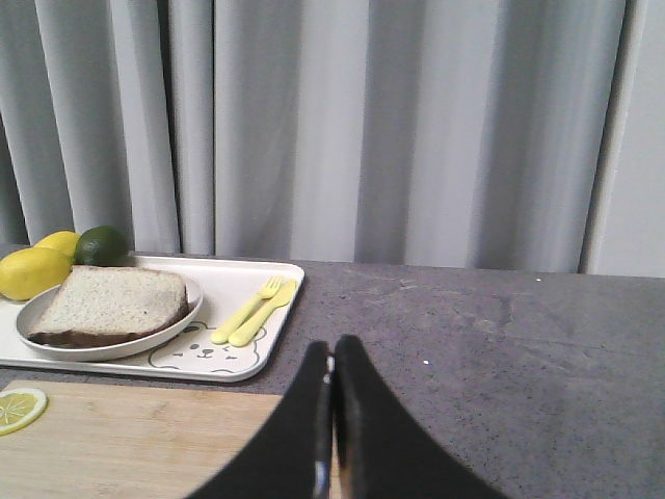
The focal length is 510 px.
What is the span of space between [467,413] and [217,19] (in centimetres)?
56.9

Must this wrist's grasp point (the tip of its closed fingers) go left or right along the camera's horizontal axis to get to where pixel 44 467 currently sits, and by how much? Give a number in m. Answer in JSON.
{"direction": "left", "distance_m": 0.212}

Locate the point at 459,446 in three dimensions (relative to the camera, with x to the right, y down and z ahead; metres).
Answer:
(0.107, 0.171, 0.422)

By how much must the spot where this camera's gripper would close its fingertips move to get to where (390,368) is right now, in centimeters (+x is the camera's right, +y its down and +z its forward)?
(5.9, 10.1, 40.5)

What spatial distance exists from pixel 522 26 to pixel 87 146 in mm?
641

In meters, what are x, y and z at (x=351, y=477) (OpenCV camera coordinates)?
(0.003, 0.032, 0.070)

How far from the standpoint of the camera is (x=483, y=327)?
599 millimetres

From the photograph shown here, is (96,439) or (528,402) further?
(528,402)

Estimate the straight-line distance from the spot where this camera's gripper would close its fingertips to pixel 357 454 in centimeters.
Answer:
4.6

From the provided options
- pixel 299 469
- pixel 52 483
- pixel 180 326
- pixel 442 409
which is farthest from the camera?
pixel 180 326

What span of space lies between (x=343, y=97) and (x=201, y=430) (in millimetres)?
481

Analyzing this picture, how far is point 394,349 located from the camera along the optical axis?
0.555m

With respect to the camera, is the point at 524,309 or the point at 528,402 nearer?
the point at 528,402

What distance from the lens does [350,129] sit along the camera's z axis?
0.727 meters

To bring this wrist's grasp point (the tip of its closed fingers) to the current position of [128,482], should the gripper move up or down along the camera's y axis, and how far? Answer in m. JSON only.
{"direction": "down", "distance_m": 0.141}

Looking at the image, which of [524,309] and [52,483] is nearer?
[52,483]

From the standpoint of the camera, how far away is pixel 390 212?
78.9cm

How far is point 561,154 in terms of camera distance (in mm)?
705

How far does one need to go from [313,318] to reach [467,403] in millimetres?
213

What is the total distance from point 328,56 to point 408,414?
2.279ft

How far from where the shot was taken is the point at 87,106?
76.8 cm

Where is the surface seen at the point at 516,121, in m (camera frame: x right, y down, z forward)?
(0.260, -0.161, 0.713)

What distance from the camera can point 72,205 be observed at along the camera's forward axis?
81.5 centimetres

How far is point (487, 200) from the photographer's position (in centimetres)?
73.9

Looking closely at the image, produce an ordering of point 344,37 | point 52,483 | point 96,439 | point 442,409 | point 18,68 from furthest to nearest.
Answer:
point 18,68 > point 344,37 > point 442,409 > point 96,439 > point 52,483

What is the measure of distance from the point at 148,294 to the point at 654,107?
0.647 meters

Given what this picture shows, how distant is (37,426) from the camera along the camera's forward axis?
41.9cm
